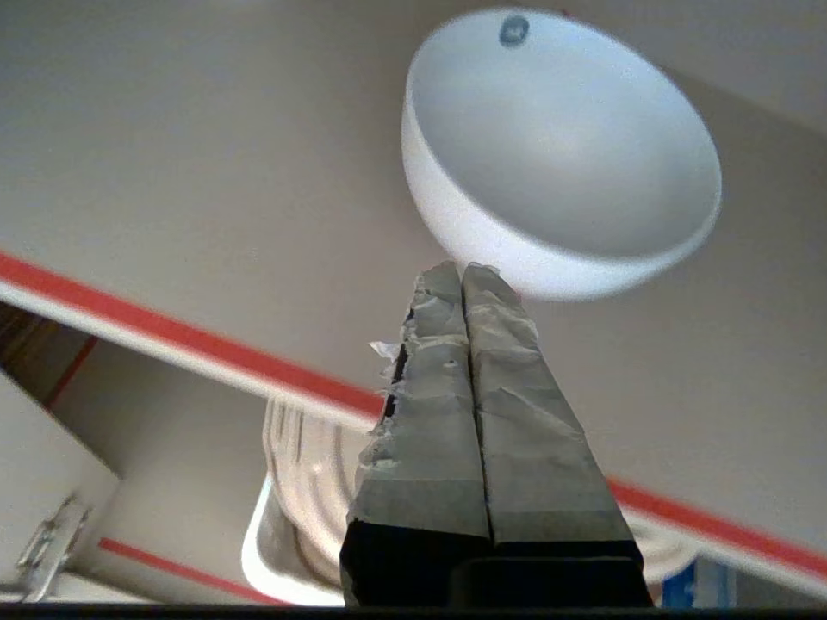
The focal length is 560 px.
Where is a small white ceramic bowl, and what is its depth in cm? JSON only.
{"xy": [562, 156], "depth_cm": 23.9}
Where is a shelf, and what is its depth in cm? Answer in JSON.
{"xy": [120, 172], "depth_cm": 20.8}
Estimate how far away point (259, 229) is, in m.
0.214
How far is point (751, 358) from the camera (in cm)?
24.8
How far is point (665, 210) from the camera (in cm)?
20.6
